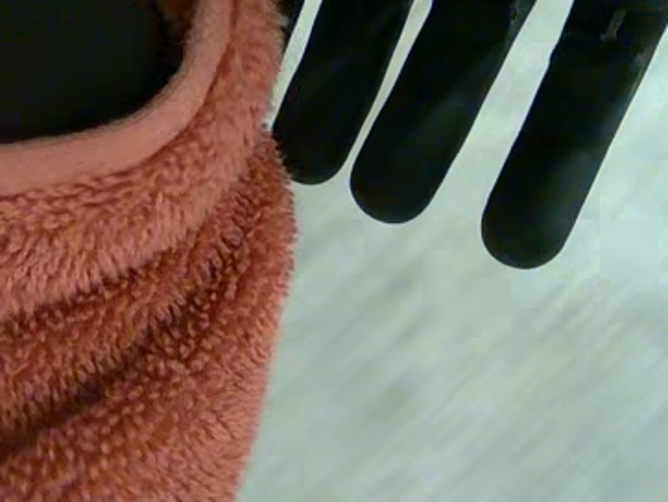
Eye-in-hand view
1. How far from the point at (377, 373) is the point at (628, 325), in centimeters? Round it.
18 cm.
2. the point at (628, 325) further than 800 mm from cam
No.
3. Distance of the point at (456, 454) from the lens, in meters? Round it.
0.51 m.
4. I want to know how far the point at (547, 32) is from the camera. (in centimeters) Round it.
60 cm.
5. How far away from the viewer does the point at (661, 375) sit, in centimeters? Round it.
52 cm.
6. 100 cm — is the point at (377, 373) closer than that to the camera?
Yes.
